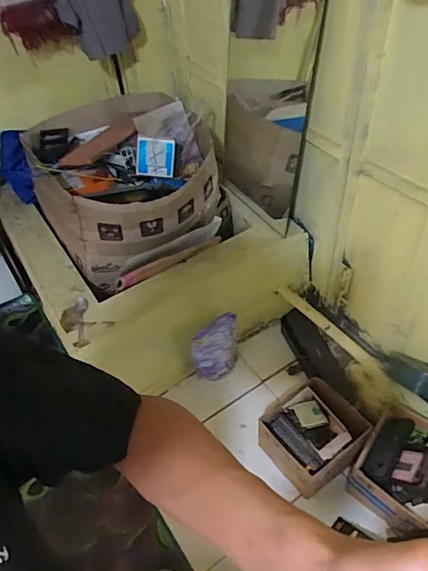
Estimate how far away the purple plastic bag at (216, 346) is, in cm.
124.6
